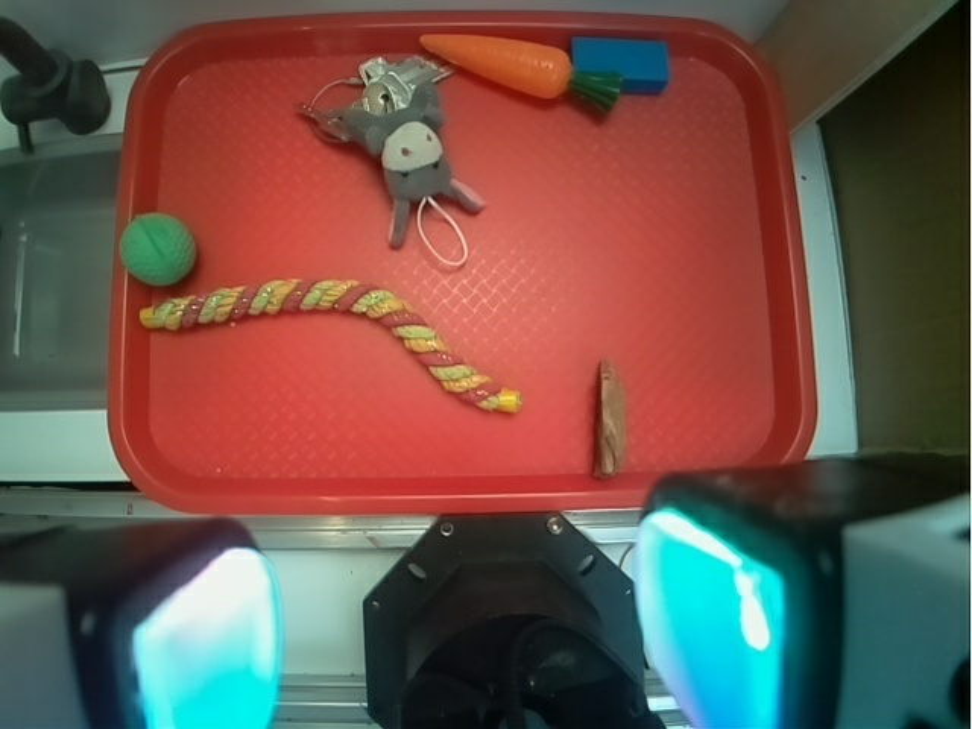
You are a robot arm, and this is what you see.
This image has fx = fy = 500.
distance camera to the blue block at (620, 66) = 29.9 cm
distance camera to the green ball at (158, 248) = 26.4 cm
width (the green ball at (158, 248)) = 3.9 cm
